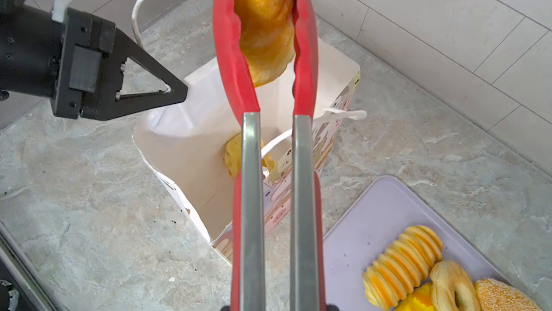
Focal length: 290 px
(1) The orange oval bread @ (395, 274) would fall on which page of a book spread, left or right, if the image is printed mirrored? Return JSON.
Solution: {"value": "left"}
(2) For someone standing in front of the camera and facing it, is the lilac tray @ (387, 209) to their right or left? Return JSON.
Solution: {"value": "left"}
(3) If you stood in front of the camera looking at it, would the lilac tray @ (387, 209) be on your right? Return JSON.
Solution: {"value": "no"}
